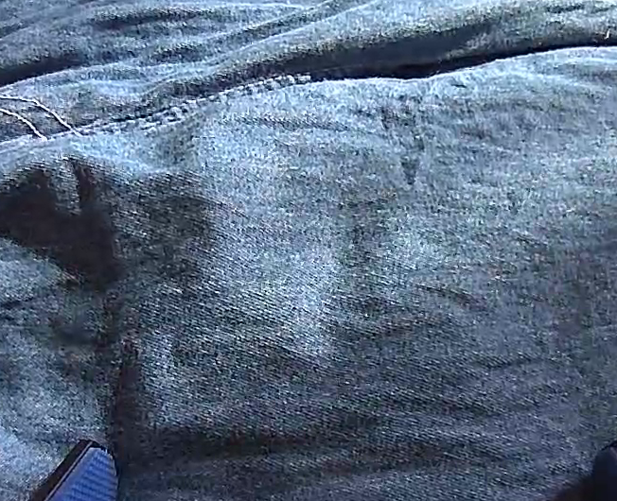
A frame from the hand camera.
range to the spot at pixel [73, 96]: 148 mm
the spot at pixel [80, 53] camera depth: 158 mm
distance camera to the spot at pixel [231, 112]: 129 mm
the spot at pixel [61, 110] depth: 146 mm
